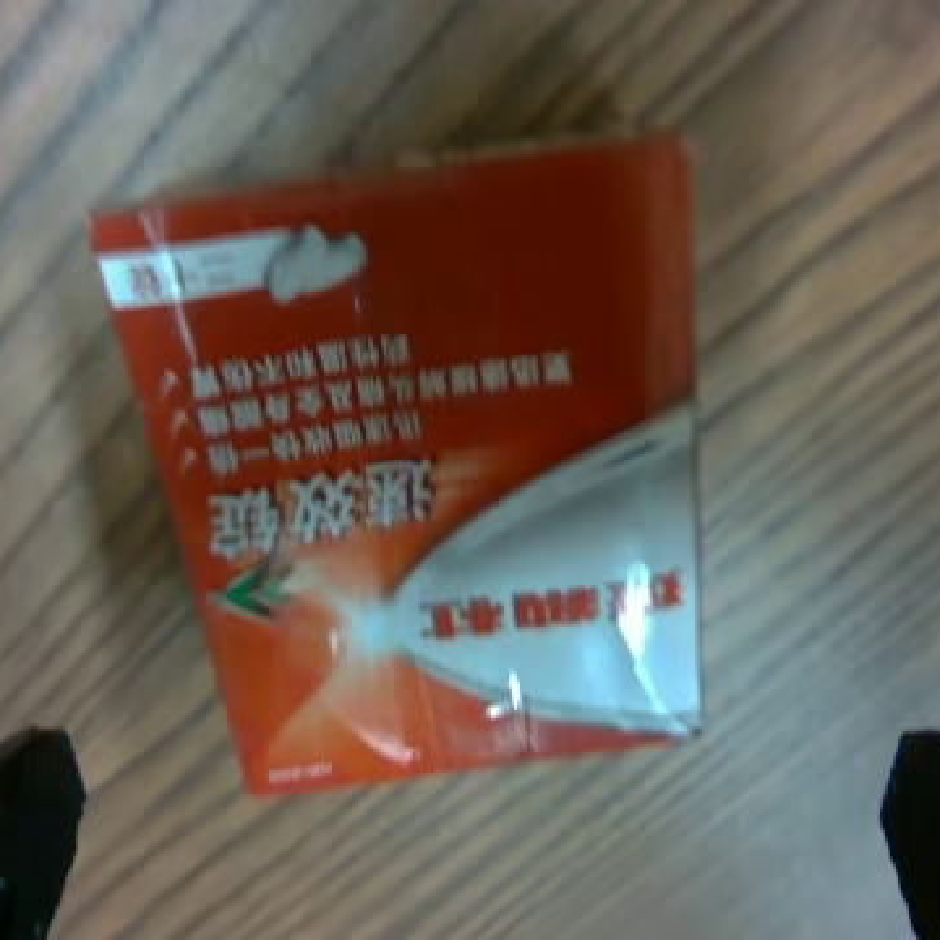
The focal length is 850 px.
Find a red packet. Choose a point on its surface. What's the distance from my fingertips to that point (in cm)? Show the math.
Where the fingertips would meet: at (468, 777), depth ≈ 9.5 cm
Red packet: at (406, 330), depth ≈ 10.5 cm
Ahead = object depth − fingertip depth = 10.5 − 9.5 = 1.0 cm
Right of the fingertips ≈ -0.8 cm
Down from the fingertips ≈ -5.2 cm
Total distance = √(ahead² + right² + down²) = √(1.0² + (-0.8)² + (-5.2)²) = 5.4 cm
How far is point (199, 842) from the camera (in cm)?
16.7
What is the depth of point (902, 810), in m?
0.091
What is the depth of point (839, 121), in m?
0.128
